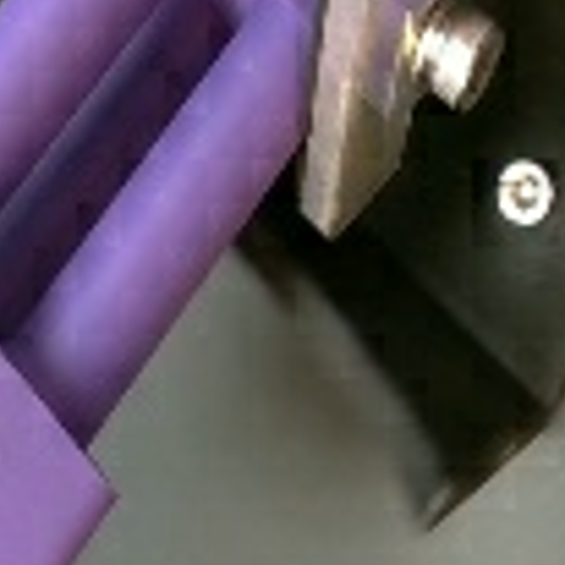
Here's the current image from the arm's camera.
Along the camera's viewing axis, the point at (139, 2) is 12.8 centimeters out.
The distance between the lens and the point at (260, 447) is 22.0 centimeters.
As the crow flies, the point at (260, 447) to the point at (315, 30) is 11.1 centimeters.
The camera is separated from the point at (85, 194) by 14.0 centimeters.
